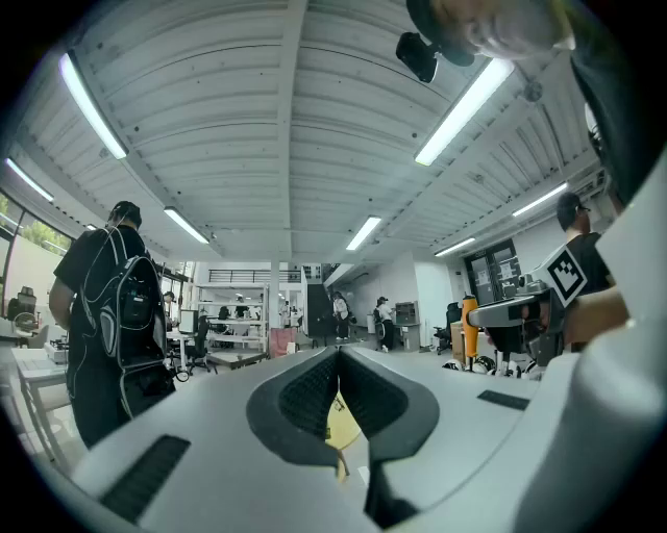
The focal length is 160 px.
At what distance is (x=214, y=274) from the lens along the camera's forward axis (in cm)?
801.4

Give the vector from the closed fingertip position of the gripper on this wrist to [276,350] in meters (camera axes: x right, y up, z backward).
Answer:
(-1.483, -1.941, -3.325)

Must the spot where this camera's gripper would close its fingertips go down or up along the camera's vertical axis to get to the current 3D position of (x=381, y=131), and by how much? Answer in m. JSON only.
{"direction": "up", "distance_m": 1.535}

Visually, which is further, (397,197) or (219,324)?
(219,324)

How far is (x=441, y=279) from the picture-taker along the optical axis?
4.41 m

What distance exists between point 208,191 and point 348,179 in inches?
83.13

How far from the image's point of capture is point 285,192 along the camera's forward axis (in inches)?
74.78

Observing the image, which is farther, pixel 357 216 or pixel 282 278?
pixel 282 278

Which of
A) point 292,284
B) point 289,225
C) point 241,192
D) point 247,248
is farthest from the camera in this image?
point 292,284

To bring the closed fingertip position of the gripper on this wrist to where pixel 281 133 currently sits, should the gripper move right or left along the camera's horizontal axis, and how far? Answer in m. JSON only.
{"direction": "left", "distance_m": 0.515}

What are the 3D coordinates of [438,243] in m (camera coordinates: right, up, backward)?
(3.064, 0.770, -4.314)

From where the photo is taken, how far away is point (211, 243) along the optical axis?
3233 millimetres

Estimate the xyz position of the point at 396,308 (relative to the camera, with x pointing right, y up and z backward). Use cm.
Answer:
(187.5, -129.2, -477.4)

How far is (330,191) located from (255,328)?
5354 millimetres

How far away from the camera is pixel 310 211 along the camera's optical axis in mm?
2712

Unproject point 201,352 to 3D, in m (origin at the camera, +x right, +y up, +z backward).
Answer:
(-2.656, -1.651, -2.299)

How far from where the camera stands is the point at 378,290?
5.71m

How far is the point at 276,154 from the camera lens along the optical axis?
5.137ft

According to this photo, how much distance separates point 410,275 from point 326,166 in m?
3.76

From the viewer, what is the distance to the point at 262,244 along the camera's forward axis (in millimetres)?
3783

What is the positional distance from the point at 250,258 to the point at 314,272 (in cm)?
383.9

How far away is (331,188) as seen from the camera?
2208 mm

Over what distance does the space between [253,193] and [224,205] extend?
26.11 inches

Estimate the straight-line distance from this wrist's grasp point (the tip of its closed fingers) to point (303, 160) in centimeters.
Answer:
213.8

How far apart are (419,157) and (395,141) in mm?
432

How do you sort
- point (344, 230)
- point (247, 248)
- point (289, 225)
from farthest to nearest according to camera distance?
point (247, 248) > point (344, 230) > point (289, 225)

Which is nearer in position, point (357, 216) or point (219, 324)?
point (357, 216)
